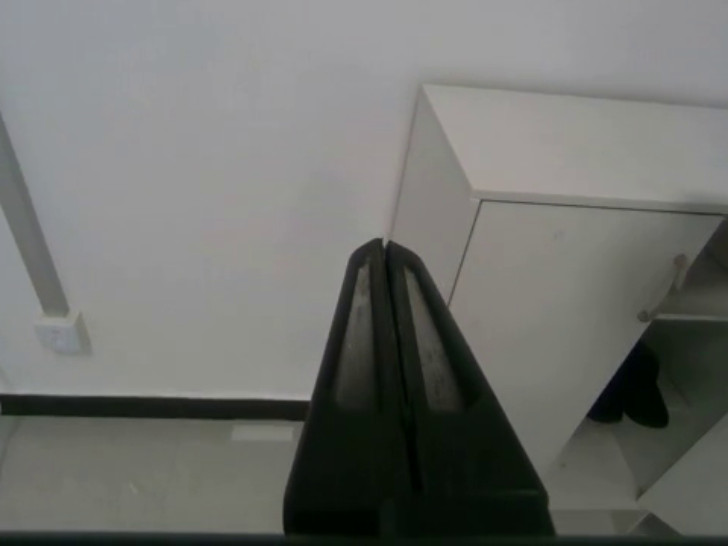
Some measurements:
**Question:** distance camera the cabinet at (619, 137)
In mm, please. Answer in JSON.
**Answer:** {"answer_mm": 559}

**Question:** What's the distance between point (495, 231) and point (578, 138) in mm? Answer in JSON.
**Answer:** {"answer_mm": 185}

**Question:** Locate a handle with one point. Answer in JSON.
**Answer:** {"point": [672, 285]}

